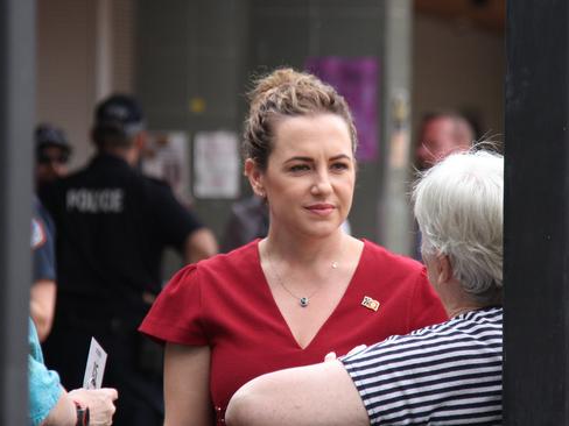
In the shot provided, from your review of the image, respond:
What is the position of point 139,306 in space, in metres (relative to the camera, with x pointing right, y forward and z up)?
(-0.65, 10.48, -0.42)

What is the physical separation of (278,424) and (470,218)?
21.9 inches

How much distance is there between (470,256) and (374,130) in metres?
10.2

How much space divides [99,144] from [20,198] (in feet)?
26.1

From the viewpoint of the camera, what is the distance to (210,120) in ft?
60.7

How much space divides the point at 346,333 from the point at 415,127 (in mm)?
29860

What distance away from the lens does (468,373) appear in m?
4.18

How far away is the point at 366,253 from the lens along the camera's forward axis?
230 inches

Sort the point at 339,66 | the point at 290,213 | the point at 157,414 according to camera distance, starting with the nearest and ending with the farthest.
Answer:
1. the point at 290,213
2. the point at 157,414
3. the point at 339,66

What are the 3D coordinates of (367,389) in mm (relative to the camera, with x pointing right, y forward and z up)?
(146, 4130, -310)

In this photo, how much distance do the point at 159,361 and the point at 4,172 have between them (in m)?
7.33

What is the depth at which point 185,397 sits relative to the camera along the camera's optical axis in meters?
5.70

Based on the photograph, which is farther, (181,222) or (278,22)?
(278,22)

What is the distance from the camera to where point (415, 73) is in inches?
1402

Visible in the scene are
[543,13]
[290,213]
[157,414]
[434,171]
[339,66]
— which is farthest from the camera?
[339,66]

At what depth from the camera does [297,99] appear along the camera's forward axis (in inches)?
230

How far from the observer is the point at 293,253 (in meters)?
5.86

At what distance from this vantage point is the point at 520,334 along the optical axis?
12.7 feet

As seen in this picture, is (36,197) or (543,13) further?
(36,197)

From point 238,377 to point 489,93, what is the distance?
3297 centimetres

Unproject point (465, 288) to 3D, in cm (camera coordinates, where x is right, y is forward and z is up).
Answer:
(34, 447, -14)

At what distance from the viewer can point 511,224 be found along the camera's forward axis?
12.6 feet

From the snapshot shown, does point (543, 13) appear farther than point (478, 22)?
No
